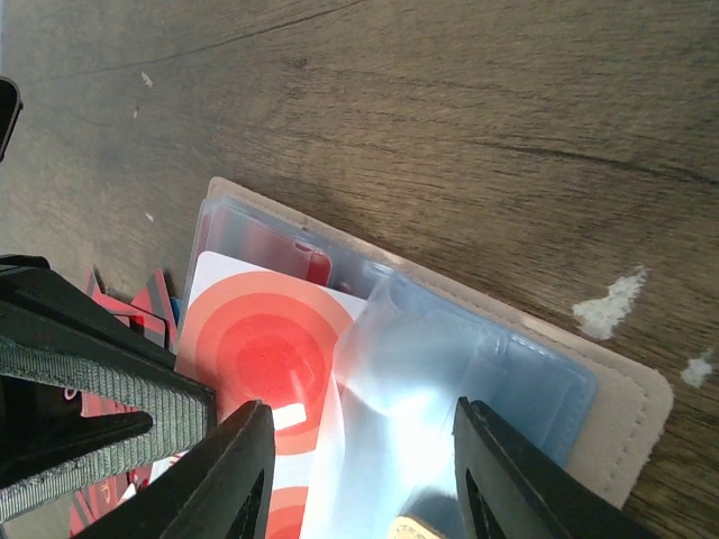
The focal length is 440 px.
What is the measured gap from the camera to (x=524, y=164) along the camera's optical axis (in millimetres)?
95

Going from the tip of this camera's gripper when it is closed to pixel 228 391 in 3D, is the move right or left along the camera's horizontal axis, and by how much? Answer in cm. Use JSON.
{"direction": "left", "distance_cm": 3.8}

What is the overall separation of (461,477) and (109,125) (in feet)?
0.885

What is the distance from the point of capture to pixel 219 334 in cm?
12.1

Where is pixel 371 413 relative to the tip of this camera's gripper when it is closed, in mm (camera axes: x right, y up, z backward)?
(2, -3, -18)

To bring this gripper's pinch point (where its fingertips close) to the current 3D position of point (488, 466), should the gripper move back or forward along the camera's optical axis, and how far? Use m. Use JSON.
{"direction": "back", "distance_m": 0.019}

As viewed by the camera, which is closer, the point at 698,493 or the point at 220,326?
the point at 698,493

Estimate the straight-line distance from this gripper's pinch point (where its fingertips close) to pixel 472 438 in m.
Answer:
0.023

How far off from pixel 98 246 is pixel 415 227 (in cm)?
23.9

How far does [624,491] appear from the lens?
8.2 cm

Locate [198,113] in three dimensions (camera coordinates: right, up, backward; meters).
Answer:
(-0.069, 0.067, -0.188)

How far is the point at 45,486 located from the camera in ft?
0.382

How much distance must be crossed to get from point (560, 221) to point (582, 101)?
0.024 metres

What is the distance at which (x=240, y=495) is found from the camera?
78 mm

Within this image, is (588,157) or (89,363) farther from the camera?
(89,363)

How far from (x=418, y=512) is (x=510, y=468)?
0.051m

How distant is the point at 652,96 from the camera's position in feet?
0.259

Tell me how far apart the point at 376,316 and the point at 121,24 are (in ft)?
0.801

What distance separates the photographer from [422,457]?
10.7cm

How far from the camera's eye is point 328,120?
0.135 metres

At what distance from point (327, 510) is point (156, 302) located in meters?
0.135

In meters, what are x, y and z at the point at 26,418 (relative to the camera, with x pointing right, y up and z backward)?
(-0.099, -0.045, -0.130)

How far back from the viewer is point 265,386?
0.121m

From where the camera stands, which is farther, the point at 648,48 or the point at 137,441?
the point at 137,441

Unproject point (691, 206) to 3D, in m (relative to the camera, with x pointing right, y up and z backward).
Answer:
(0.058, 0.011, -0.075)
